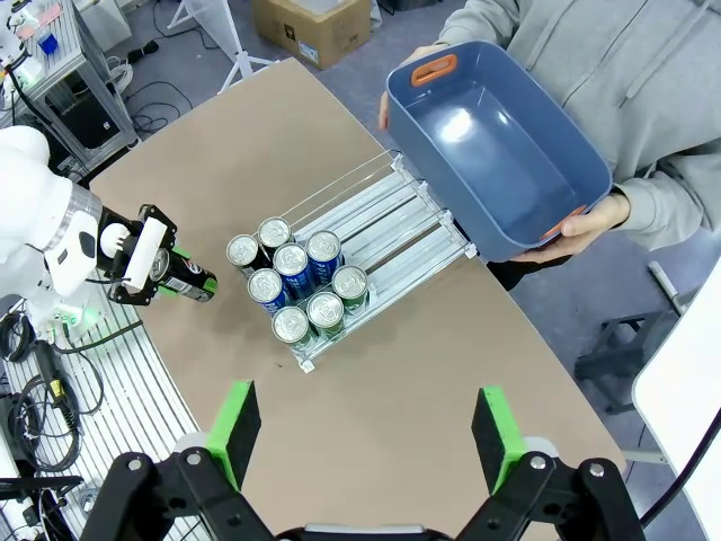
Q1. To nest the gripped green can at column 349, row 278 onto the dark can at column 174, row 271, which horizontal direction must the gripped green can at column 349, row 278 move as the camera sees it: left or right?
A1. left

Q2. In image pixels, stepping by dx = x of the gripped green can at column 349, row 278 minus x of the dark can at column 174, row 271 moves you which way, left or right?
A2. right

